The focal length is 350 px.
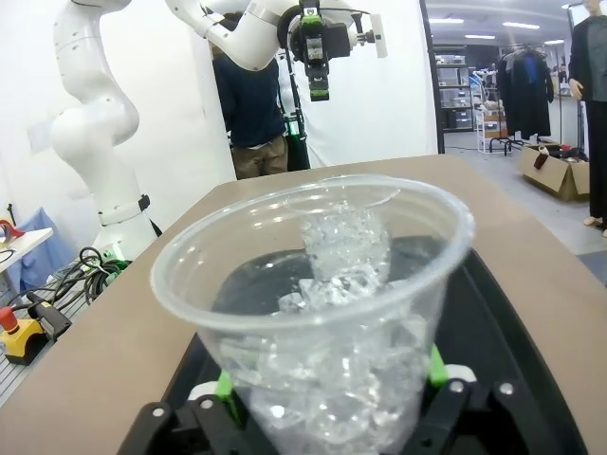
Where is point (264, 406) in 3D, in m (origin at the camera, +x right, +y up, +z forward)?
(-0.010, -0.052, 0.099)

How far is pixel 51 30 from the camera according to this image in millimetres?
1500

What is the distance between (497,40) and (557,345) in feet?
19.036

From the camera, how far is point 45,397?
230mm

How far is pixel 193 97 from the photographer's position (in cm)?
163.8

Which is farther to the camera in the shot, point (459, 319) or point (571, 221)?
point (571, 221)

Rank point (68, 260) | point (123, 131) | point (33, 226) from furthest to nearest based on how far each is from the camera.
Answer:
point (68, 260) > point (33, 226) > point (123, 131)

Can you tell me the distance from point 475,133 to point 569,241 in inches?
146.80

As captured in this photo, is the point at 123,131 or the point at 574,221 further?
the point at 574,221

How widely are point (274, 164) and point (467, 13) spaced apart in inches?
175.48

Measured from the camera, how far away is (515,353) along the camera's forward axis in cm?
19.0

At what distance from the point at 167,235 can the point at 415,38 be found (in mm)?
2094

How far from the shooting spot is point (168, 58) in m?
1.555

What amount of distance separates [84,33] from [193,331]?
636mm

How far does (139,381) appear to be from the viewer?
0.243 metres

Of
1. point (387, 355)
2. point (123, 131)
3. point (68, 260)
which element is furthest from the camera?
point (68, 260)

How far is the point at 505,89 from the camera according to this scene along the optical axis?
3314 millimetres

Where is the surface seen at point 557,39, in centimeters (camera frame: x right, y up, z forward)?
(421.9, 323.1, 372.5)

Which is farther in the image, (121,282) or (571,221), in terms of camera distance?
(571,221)

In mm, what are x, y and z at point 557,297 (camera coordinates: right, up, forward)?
(215, -48, 226)

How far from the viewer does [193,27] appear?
567mm

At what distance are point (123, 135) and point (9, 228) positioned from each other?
2.148ft

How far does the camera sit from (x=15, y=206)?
6.699 ft
